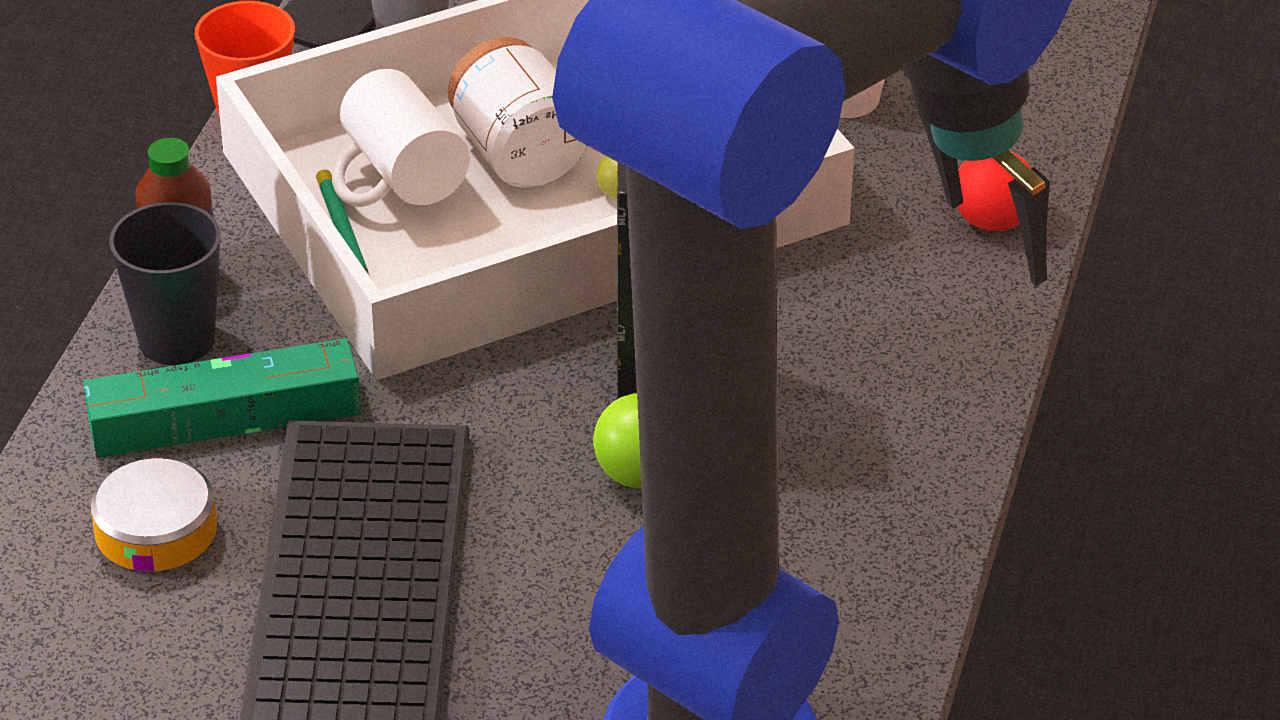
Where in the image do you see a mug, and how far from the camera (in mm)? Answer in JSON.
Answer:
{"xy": [399, 141], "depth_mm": 2537}

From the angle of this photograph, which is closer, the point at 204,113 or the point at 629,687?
the point at 629,687

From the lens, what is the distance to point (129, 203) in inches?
142.28

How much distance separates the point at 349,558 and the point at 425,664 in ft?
0.379

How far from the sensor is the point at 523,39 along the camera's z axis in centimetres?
272.1

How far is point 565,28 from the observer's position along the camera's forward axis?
2.735 metres

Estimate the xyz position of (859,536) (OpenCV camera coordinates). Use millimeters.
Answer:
(153, 123, 2346)

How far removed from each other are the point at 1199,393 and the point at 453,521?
50.24 inches

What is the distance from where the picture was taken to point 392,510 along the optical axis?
2.342 metres

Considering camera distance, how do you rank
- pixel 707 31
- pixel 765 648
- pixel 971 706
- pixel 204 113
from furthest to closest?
pixel 204 113, pixel 971 706, pixel 765 648, pixel 707 31

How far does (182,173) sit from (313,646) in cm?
41.4

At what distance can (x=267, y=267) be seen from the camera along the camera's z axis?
2557 millimetres

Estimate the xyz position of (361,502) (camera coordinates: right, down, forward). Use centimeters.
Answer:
(-19.5, 10.0, 234.4)

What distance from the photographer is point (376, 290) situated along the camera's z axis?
2.423 m

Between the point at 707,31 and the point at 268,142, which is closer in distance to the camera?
the point at 707,31

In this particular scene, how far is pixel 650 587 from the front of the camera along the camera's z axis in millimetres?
2058

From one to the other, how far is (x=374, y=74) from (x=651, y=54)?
2.877 ft

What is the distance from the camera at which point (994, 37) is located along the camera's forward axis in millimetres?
1943

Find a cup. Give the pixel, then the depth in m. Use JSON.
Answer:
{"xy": [169, 278], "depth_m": 2.403}
